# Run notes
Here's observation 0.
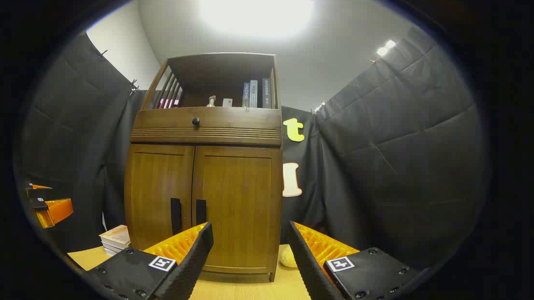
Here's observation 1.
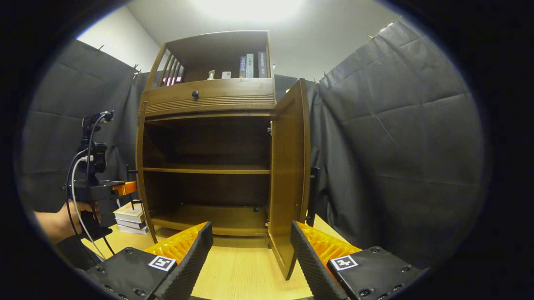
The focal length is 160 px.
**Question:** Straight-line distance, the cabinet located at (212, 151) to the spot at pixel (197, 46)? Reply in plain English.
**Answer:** Straight-line distance, the cabinet located at (212, 151) to the spot at pixel (197, 46): 0.726 metres.

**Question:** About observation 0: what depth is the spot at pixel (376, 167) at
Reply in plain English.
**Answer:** The estimated depth of the spot at pixel (376, 167) from the camera is 0.739 metres.

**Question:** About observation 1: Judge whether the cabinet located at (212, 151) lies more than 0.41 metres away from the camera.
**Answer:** yes

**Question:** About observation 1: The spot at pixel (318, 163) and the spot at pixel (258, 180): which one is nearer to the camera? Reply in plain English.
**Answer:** Measured from the camera, the closer of the spot at pixel (318, 163) and the spot at pixel (258, 180) is the spot at pixel (258, 180).

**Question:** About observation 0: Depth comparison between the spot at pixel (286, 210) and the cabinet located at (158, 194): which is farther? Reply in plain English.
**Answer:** As for the spot at pixel (286, 210) and the cabinet located at (158, 194), the farther away is the spot at pixel (286, 210).

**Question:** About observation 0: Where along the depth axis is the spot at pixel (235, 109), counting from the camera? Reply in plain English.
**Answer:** The camera's distance to the spot at pixel (235, 109) comes out to 0.511 metres.

